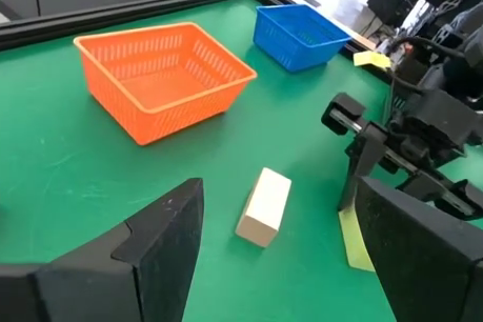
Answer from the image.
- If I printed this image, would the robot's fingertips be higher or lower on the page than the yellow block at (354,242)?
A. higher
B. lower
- A
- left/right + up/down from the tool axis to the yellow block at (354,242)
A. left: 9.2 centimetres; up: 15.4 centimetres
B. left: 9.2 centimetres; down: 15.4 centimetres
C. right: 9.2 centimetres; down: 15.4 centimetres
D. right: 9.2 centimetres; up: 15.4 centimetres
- C
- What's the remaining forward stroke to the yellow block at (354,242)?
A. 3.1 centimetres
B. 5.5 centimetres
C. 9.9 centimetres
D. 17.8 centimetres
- D
